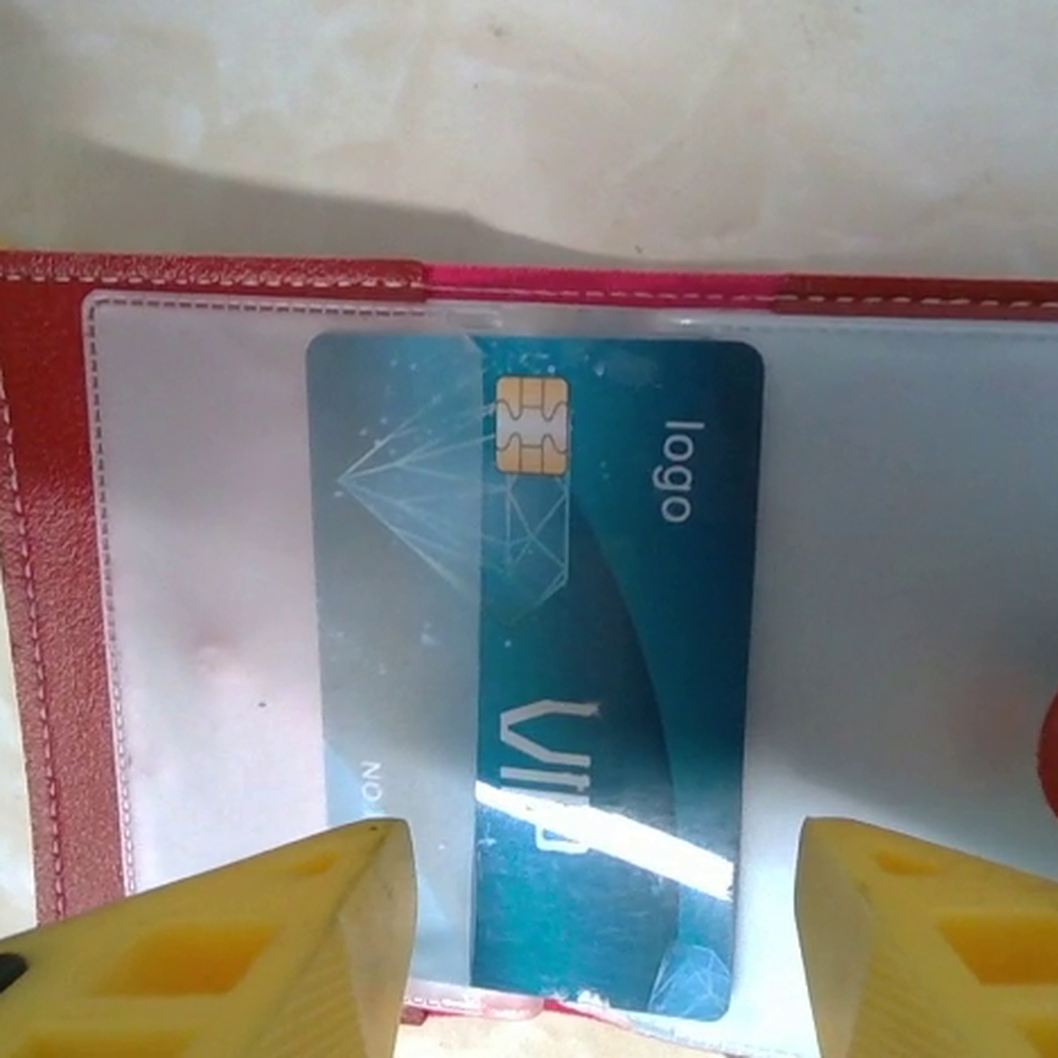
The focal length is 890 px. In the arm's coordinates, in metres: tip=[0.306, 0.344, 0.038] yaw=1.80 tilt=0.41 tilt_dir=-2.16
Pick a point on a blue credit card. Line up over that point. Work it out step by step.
Blue credit card: at (551, 488)
Spot straight below the gripper: (634, 809)
Error right in the image ≈ -0.009 m
Error up in the image ≈ 0.038 m
Image right, in the arm's axes = (cos(yaw), sin(yaw)) = (cos(1.80), sin(1.80)) = (-0.227, 0.974)
Image up, in the arm's axes = (-sin(yaw), cos(yaw)) = (-0.974, -0.227)
Move = error right · image right + error up · image up = -0.009 · (-0.227, 0.974) + 0.038 · (-0.974, -0.227) = (-0.035, -0.017) m
Goal = tip + move = (0.306, 0.344) + (-0.035, -0.017) = (0.271, 0.327) m
Distance to move = √((-0.035)² + (-0.017)²) = 0.039 m
Already lined up (within 0.02 m)? 0.039 ≥ 0.02, so no
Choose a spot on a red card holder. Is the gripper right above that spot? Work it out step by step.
Red card holder: at (25, 301)
Spot straight below the gripper: (634, 809)
Error right in the image ≈ -0.075 m
Error up in the image ≈ 0.061 m
Image right, in the arm's axes = (cos(yaw), sin(yaw)) = (cos(1.80), sin(1.80)) = (-0.227, 0.974)
Image up, in the arm's axes = (-sin(yaw), cos(yaw)) = (-0.974, -0.227)
Move = error right · image right + error up · image up = -0.075 · (-0.227, 0.974) + 0.061 · (-0.974, -0.227) = (-0.042, -0.087) m
Goal = tip + move = (0.306, 0.344) + (-0.042, -0.087) = (0.264, 0.257) m
Distance to move = √((-0.042)² + (-0.087)²) = 0.097 m
Lined up (within 0.02 m)? 0.097 ≥ 0.02, so no
